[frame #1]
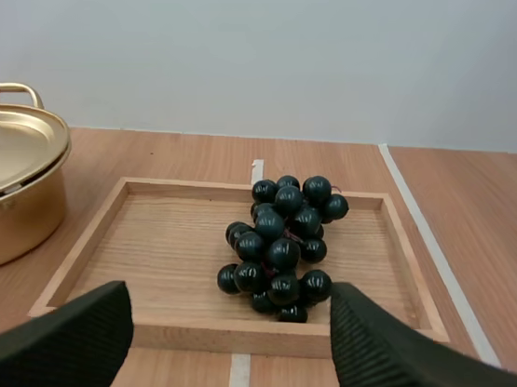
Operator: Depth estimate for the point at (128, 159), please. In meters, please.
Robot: 0.428 metres
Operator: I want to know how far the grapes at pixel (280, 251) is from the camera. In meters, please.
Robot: 0.230 metres
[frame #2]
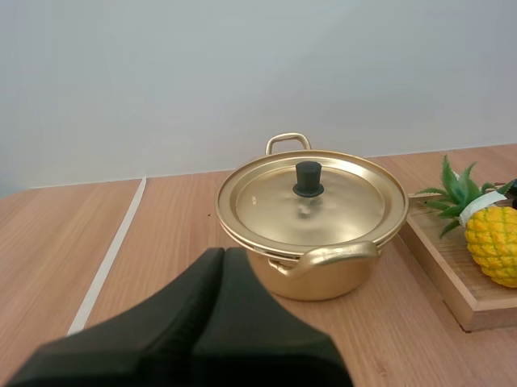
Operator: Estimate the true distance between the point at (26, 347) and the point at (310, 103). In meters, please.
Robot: 0.414 metres
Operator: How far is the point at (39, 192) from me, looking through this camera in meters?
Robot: 0.477 metres
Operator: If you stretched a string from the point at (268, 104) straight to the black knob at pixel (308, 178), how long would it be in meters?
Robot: 0.209 metres
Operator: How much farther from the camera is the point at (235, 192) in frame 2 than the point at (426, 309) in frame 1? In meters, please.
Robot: 0.073 metres
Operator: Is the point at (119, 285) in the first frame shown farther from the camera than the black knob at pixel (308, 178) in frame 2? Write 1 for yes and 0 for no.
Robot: 0
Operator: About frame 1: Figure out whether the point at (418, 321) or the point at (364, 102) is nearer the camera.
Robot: The point at (418, 321)
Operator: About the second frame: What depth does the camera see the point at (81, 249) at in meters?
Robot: 0.354 metres
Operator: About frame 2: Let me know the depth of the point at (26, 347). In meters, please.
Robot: 0.252 metres
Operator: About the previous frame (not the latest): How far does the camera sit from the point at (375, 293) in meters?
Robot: 0.265 metres
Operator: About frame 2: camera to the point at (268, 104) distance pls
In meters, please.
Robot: 0.446 metres
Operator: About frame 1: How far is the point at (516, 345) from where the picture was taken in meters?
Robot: 0.240 metres
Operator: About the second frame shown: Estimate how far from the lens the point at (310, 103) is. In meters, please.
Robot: 0.451 metres
